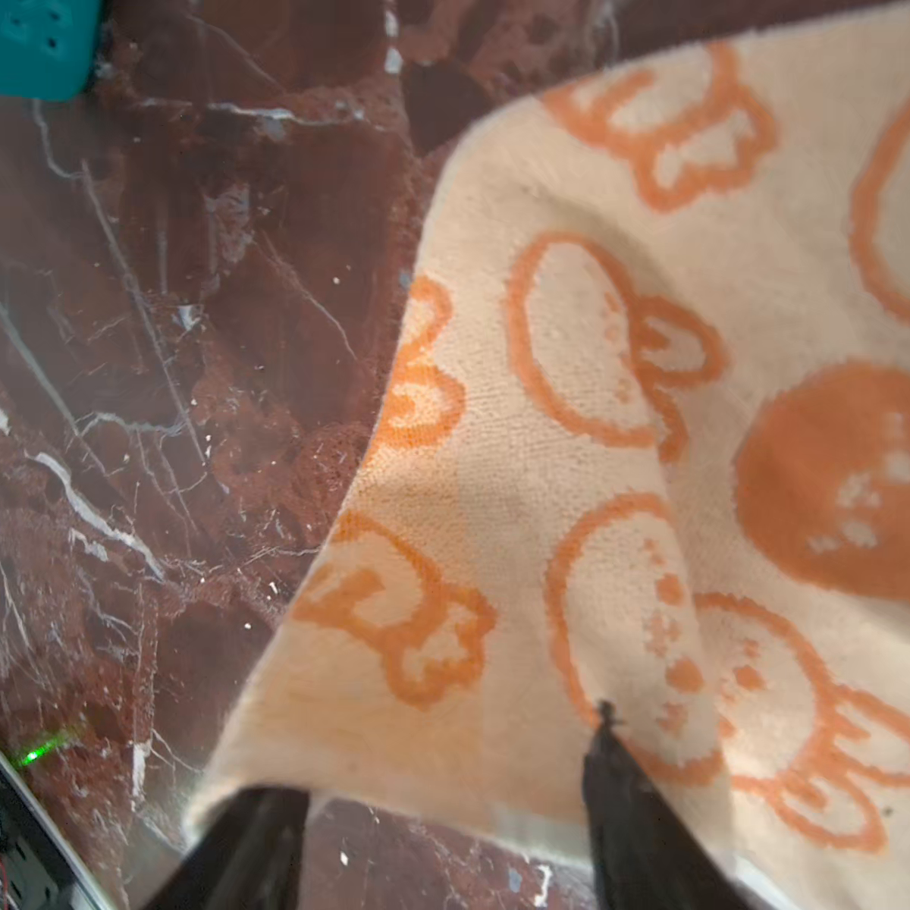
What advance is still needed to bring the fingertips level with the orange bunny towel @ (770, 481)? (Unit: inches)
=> 1.6 inches.
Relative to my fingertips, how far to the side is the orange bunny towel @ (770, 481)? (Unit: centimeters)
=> Right by 7.7 centimeters.
